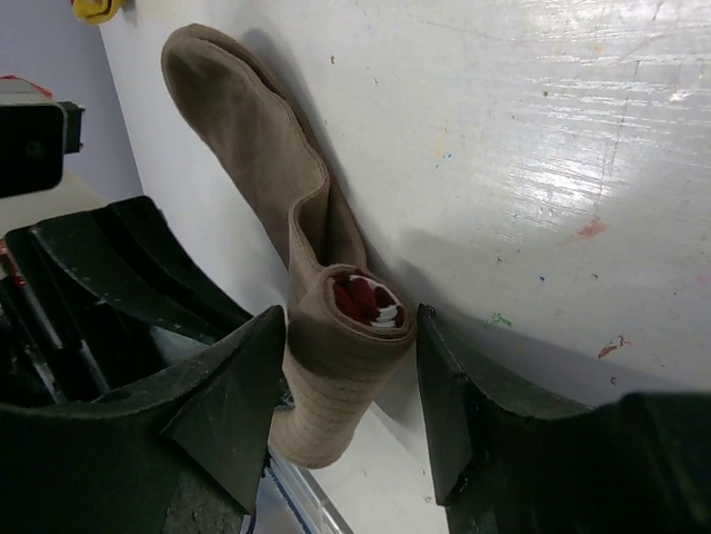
From the camera, how far is the point at <378, 334>? Answer in a sentence.
That's 134 millimetres.
What is the depth value of the roll @ <347, 334>? Tell me briefly.
Roughly 132 millimetres from the viewpoint.
Let me know the depth of the point at <466, 507>. Tell me briefly.
Roughly 77 millimetres from the viewpoint.
What's the depth to the point at <258, 75>? Tell me briefly.
183 millimetres or so.
depth of the point at <93, 77>
Answer in a sentence.
The depth is 548 millimetres.
Find the real distance, not the image one, between the roll @ <347, 334> and the point at <452, 393>. Answer in a sentence.
The distance is about 53 millimetres.
Which one's further back, the point at <452, 393> or the point at <90, 41>? Tell me briefly.
The point at <90, 41>.
